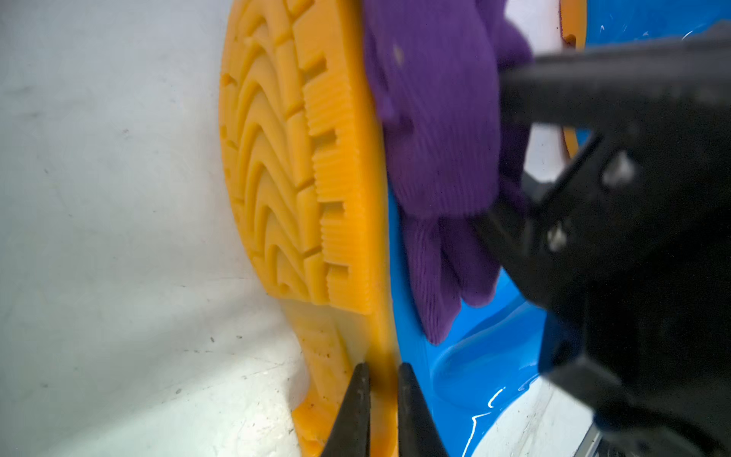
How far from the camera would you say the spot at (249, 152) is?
86 millimetres
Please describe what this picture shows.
A close view from a black gripper shows a soft purple fabric item beside an orange and blue object with a ridged tread, on a pale surface.
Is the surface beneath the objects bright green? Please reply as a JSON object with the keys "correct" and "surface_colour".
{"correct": false, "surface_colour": "whitish grey"}
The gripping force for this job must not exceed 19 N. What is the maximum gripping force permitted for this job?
19 N
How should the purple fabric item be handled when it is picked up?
Grip it gently, without pulling.
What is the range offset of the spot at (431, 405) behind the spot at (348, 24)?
95 millimetres
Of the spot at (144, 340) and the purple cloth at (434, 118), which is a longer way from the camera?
the spot at (144, 340)
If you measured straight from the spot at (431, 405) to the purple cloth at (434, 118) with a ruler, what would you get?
158 millimetres
